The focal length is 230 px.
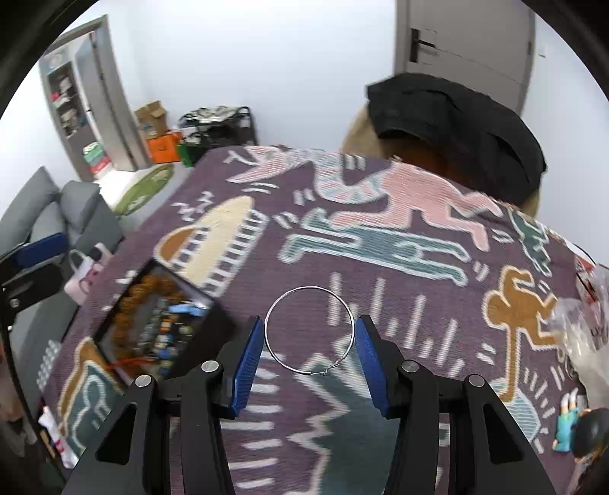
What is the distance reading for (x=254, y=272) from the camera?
10.04 inches

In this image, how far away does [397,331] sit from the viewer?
0.678ft

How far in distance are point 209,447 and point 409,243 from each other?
281 mm

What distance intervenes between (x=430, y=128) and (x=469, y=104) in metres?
0.14

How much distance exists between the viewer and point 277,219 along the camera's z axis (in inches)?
11.95

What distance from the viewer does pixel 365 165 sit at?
34.1 centimetres

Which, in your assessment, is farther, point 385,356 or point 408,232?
point 408,232

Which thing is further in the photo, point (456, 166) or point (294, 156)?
point (456, 166)

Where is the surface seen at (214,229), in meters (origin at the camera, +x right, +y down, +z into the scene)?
(-0.127, -0.044, 0.299)

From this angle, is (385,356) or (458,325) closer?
(385,356)

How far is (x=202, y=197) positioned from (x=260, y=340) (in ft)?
1.03

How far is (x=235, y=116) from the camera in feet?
4.57

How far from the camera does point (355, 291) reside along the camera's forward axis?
23.5 cm

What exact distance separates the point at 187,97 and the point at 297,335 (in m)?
2.22

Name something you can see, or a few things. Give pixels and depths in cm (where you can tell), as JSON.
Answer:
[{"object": "small figurine", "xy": [569, 423]}, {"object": "thin silver hoop", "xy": [310, 331]}, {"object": "patterned cloth", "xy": [381, 248], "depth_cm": 26.6}]

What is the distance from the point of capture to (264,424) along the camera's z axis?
0.528ft

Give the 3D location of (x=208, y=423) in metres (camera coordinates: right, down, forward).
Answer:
(-0.028, 0.045, 0.050)

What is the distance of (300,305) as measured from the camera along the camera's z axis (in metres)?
0.23
